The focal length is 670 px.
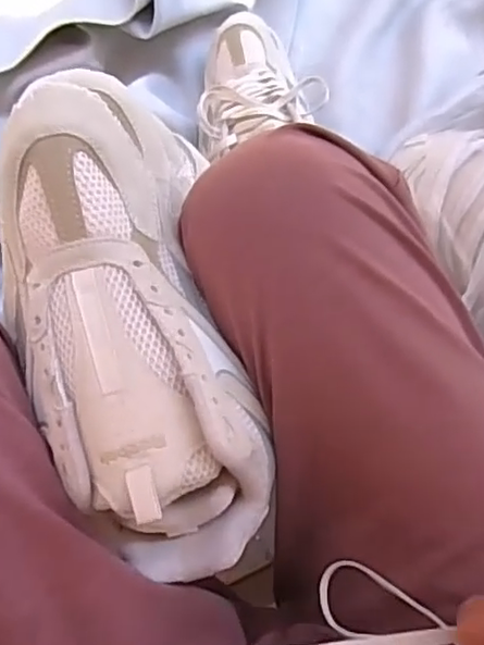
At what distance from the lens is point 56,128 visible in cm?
30.3

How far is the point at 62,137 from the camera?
300 millimetres

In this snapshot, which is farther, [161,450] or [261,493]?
[261,493]

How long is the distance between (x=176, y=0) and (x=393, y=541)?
1.982ft

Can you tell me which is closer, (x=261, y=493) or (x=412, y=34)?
(x=261, y=493)

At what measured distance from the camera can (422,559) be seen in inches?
12.86

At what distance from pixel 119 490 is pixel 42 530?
3.8cm

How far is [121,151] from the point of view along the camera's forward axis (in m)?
0.324

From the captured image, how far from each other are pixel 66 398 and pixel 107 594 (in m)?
0.089

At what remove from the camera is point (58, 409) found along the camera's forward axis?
0.298m

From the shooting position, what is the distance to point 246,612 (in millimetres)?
434

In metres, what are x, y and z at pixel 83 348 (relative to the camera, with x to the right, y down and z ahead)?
(-0.070, 0.011, 0.296)

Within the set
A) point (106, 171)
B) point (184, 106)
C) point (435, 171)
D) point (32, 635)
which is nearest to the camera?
point (32, 635)

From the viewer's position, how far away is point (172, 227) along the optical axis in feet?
1.123

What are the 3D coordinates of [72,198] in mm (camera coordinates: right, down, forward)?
(-75, -55, 300)

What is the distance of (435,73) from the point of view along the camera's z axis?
31.14 inches

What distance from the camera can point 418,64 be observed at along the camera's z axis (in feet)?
2.629

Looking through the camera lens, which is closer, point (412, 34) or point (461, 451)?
point (461, 451)

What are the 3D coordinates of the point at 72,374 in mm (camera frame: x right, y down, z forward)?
(-75, 23, 297)

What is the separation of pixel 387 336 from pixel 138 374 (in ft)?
0.367

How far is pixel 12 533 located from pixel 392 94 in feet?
2.259

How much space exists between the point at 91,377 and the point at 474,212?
462mm

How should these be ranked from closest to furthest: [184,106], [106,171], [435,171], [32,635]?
[32,635]
[106,171]
[435,171]
[184,106]
